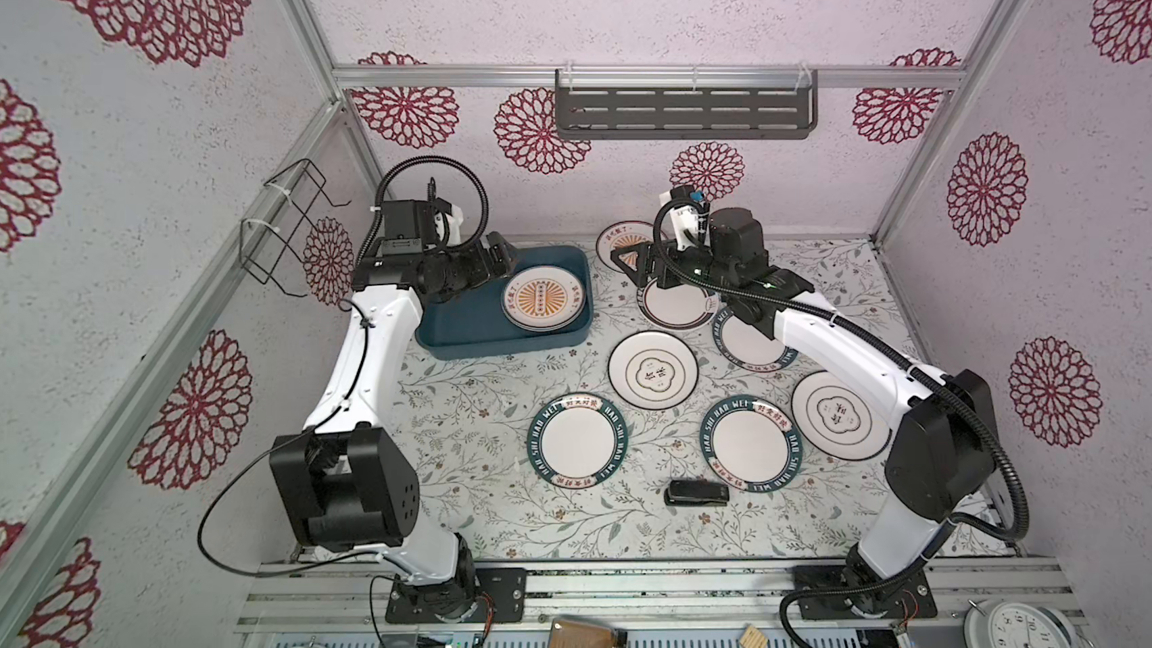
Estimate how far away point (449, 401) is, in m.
0.96
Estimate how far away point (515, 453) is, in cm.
90.1
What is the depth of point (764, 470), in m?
0.86
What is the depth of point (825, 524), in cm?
82.4
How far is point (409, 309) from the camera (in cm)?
55.6
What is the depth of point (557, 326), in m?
1.05
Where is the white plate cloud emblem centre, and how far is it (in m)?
(650, 370), 1.004 m
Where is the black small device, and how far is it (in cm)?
(679, 492), 81.8 cm
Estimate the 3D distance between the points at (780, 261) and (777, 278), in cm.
60.1
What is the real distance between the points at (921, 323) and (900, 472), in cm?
78.2
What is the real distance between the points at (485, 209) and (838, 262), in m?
0.88
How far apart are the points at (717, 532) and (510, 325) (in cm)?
55.5
